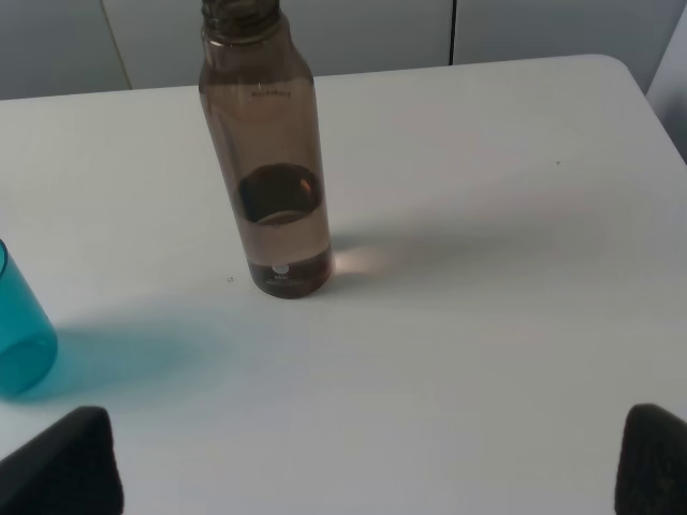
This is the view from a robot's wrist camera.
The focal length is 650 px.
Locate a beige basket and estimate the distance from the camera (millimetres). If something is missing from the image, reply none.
none
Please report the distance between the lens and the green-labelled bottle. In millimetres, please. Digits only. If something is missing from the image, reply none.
none
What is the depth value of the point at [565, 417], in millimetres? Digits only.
342
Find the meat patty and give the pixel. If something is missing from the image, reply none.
none
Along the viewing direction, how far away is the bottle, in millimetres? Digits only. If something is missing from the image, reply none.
323
